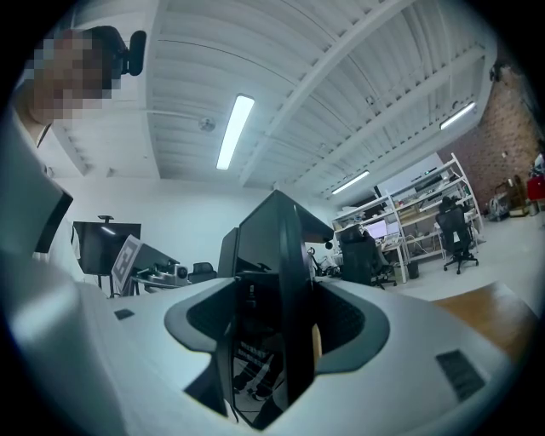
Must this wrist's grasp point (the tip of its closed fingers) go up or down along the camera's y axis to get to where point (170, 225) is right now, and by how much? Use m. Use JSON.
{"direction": "down", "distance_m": 0.119}

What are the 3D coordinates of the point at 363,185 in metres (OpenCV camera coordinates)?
(2.947, -0.989, 3.615)

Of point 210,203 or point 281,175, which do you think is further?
point 281,175

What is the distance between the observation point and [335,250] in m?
3.641

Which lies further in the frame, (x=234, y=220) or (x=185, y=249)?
(x=234, y=220)

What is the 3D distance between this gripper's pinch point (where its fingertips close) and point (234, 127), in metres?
1.617

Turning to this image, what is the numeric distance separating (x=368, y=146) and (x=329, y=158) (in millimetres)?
1044

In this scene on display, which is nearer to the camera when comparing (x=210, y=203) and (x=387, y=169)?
(x=210, y=203)

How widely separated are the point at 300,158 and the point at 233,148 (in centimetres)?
159.4

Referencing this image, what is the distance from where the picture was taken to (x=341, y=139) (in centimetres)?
217.5

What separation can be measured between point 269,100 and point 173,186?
232.4 cm

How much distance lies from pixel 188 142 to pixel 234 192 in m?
1.408

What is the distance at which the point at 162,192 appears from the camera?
2.034m

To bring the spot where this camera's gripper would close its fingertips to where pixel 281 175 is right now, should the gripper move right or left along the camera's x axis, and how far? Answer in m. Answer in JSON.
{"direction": "right", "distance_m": 0.232}

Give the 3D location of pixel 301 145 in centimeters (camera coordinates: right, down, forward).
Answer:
(56.5, -135.9, 226.3)

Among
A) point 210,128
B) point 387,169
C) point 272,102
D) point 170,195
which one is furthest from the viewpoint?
point 387,169

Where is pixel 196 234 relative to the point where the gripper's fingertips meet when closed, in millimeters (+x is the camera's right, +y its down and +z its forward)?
(-1375, 292, 2011)

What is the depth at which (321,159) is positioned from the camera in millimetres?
2750

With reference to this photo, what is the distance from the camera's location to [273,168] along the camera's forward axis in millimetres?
2814

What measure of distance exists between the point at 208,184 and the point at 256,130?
1542 mm

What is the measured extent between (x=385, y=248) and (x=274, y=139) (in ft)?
9.133

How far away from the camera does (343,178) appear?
12.177 ft

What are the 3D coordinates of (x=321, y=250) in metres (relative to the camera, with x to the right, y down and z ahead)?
(1.329, 0.958, 3.299)

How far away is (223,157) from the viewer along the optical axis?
1.664m

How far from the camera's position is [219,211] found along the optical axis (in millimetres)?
2501

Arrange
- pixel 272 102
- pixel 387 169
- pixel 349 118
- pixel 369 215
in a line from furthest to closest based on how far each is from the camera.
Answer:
pixel 369 215
pixel 387 169
pixel 349 118
pixel 272 102

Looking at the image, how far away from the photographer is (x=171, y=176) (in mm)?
2261
